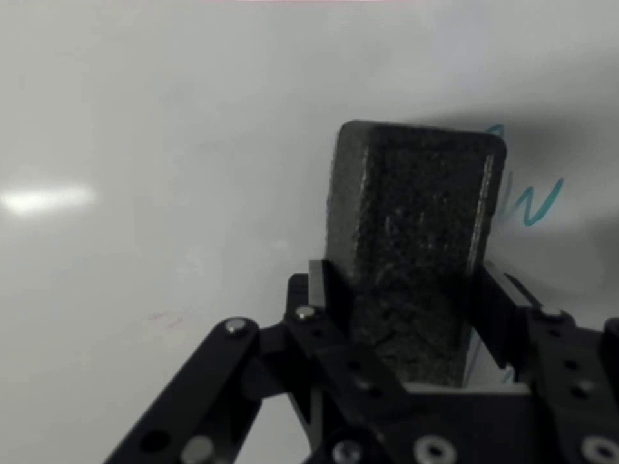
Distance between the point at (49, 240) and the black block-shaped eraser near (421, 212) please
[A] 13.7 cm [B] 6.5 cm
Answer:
A
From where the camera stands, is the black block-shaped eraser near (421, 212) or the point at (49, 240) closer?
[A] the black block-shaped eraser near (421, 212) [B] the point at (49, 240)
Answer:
A
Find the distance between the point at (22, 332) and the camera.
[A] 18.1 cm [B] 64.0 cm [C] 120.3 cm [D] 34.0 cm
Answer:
A
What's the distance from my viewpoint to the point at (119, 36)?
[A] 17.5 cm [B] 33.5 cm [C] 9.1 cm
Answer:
A
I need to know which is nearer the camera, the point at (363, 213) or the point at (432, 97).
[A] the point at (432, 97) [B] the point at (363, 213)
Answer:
B
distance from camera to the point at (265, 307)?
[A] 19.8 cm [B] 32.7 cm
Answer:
A
